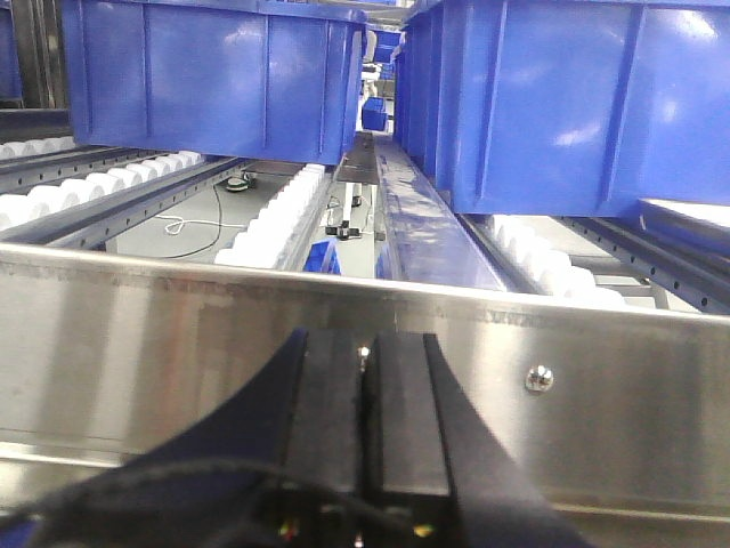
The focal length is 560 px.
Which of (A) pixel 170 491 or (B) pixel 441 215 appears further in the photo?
(B) pixel 441 215

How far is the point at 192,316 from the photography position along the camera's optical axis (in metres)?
0.190

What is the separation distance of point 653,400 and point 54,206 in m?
0.352

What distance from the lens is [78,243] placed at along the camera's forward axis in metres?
0.365

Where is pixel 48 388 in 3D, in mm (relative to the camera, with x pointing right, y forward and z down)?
(-104, 195, 48)

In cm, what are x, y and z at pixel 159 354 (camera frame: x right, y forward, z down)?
(-6.5, 19.2, 3.6)

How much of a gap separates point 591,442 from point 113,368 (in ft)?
0.538

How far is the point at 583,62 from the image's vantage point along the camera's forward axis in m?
0.405

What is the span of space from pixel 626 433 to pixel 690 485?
0.102ft

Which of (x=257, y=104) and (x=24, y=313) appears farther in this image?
(x=257, y=104)

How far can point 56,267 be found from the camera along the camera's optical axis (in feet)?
0.617

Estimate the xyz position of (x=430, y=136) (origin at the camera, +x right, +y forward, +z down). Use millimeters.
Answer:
(80, 570, -114)

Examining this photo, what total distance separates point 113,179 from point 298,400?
0.431 metres

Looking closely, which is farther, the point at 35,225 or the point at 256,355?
the point at 35,225

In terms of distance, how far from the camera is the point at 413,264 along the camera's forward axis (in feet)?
0.872

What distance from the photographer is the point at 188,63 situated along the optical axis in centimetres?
62.6

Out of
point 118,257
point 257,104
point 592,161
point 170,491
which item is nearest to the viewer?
point 170,491

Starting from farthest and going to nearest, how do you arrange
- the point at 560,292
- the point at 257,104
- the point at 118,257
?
the point at 257,104
the point at 560,292
the point at 118,257

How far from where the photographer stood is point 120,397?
19.5 centimetres

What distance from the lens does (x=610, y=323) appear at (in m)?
0.187

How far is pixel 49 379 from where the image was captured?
0.195 meters

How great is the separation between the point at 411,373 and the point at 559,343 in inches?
4.33

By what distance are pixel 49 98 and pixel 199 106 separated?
0.433 m
